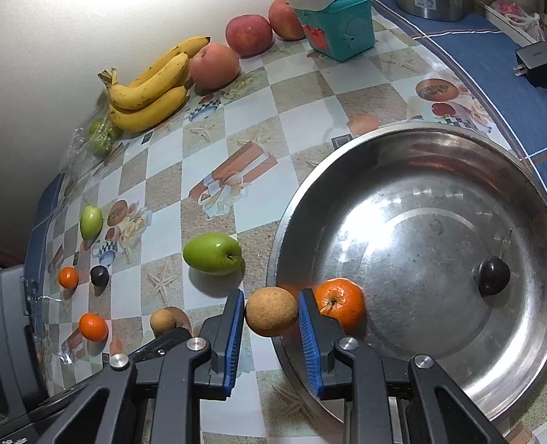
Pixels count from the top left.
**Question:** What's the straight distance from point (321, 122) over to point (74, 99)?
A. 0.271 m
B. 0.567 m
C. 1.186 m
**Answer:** B. 0.567 m

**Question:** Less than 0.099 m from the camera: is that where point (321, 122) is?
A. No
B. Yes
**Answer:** A. No

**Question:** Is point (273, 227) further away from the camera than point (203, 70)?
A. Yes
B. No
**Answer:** B. No

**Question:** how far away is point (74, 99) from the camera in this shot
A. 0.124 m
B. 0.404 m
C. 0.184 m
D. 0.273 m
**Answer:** B. 0.404 m

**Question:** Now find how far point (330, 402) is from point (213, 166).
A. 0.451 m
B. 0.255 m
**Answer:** B. 0.255 m

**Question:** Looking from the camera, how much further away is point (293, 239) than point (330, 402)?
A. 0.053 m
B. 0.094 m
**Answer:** A. 0.053 m

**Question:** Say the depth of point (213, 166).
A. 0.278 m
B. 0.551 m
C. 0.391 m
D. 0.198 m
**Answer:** A. 0.278 m

